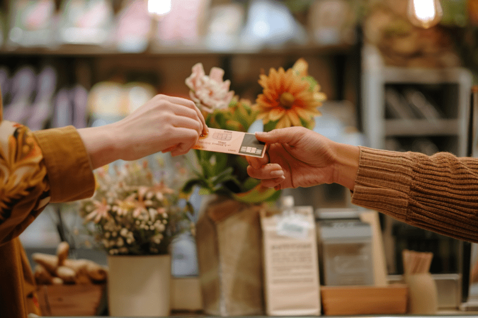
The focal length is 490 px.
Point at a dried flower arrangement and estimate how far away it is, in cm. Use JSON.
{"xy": [135, 211], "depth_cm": 98.4}
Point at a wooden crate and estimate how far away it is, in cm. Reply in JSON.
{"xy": [364, 299], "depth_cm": 98.7}
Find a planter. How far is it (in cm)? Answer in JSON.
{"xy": [230, 257], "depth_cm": 101.4}
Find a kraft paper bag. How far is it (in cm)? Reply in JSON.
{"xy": [290, 262], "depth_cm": 100.3}
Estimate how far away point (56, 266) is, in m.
1.054
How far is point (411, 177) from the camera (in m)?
0.959
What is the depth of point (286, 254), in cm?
100.6
